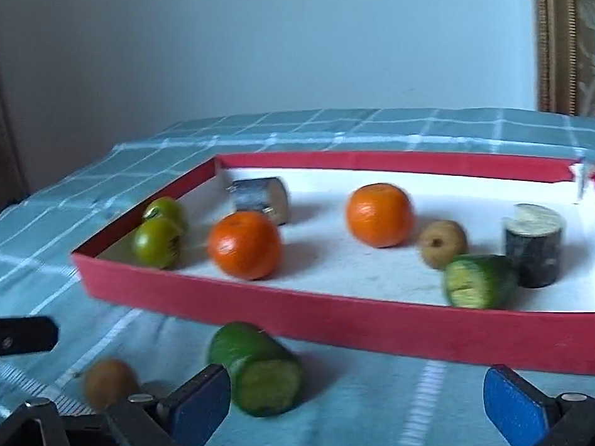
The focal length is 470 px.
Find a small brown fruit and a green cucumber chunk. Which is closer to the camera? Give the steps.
Small brown fruit: pixel (444, 239), depth ≈ 25.8 cm
Green cucumber chunk: pixel (475, 281), depth ≈ 21.8 cm
Compare the depths: 21.8 < 25.8
Answer: green cucumber chunk
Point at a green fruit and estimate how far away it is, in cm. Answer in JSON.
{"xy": [158, 235], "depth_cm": 28.6}
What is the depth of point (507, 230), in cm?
24.1
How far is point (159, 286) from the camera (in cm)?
23.9
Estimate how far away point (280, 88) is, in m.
0.896
